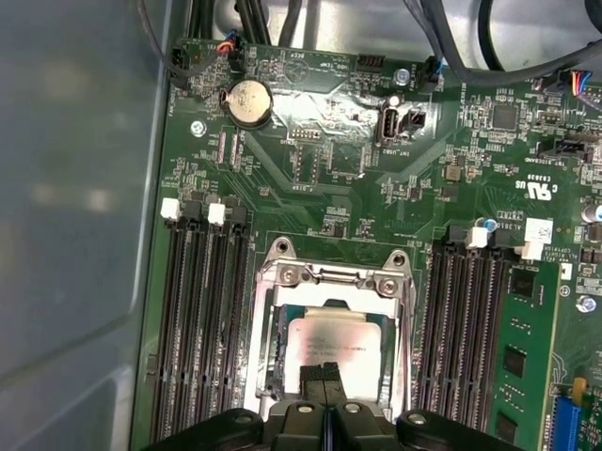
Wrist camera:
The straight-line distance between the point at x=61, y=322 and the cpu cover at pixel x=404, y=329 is 5 inches.
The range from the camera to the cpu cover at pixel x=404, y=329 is 7 inches.
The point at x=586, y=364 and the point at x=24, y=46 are 10 inches apart.
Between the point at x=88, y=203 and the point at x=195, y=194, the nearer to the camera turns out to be the point at x=88, y=203.
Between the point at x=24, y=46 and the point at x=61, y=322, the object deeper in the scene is the point at x=61, y=322.
